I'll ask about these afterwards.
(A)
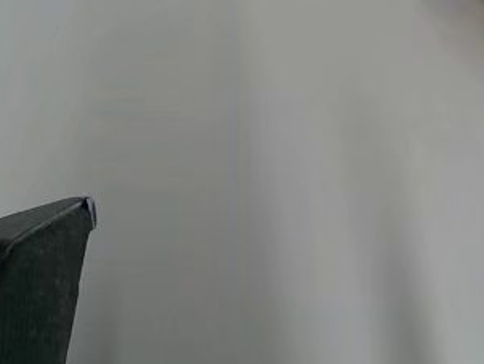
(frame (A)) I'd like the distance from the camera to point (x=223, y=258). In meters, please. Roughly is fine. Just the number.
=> 0.19
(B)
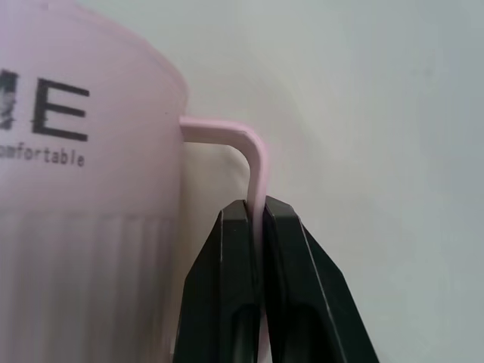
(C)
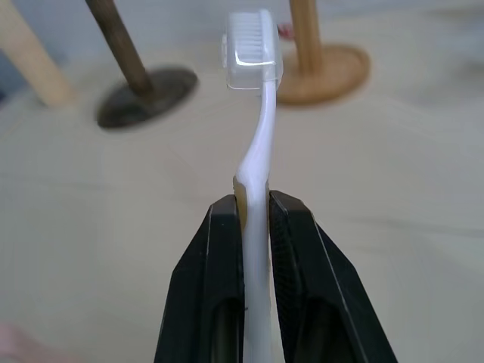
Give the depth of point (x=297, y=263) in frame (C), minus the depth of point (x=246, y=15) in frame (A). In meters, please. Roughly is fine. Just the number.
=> -0.16
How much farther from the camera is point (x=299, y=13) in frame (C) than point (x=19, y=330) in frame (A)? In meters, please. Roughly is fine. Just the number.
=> 0.22
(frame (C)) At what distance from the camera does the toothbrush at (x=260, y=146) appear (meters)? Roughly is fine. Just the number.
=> 0.10
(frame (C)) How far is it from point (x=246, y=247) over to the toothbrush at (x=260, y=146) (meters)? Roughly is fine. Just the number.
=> 0.04
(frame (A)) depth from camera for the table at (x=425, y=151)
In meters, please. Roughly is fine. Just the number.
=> 0.19
